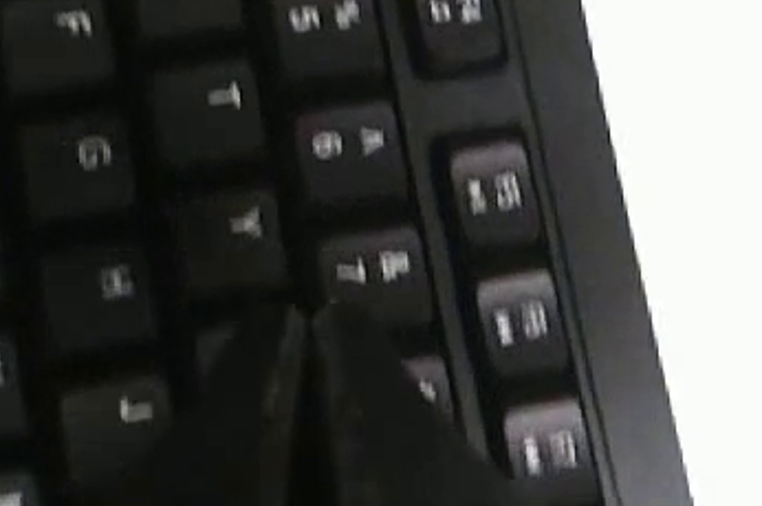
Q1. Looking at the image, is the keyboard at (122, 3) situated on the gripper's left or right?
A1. left

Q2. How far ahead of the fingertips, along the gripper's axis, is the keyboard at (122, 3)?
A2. roughly 2.0 inches

